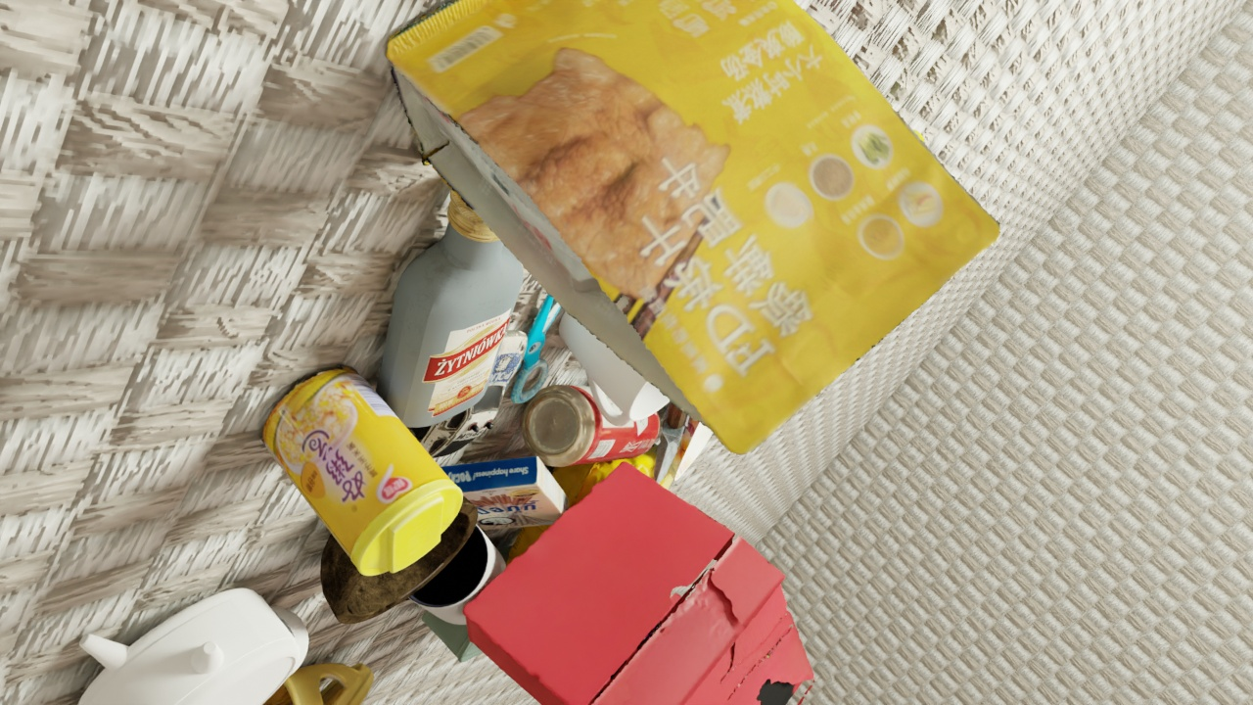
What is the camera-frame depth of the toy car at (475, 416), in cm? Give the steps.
Edge pixels: (527, 338), (424, 447)
Actual size parallel to the image plane ≈ 10.2 cm
Size in the image = √((527 − 424)² + (447 − 338)²) = 150 px
Focal length ≈ 900 px
Distance = focal length × actual size ÷ size in the image = 900 × 10.2 ÷ 150 = 61.2 cm
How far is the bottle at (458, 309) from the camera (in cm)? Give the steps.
Edge pixels: (482, 221), (409, 428)
Actual size parallel to the image plane ≈ 12.3 cm
Size in the image = √((482 − 409)² + (428 − 221)²) = 219 px
Distance = focal length × actual size ÷ size in the image = 900 × 12.3 ÷ 219 = 50.5 cm
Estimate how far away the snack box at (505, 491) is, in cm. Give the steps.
Edge pixels: (443, 467), (566, 508)
Actual size parallel to the image plane ≈ 11.0 cm
Size in the image = √((566 − 443)² + (508 − 467)²) = 130 px
Distance = focal length × actual size ÷ size in the image = 900 × 11.0 ÷ 130 = 76.2 cm
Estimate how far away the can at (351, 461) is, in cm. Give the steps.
Edge pixels: (289, 390), (428, 552)
Actual size parallel to the image plane ≈ 11.8 cm
Size in the image = √((428 − 289)² + (552 − 390)²) = 213 px
Distance = focal length × actual size ÷ size in the image = 900 × 11.8 ÷ 213 = 49.9 cm
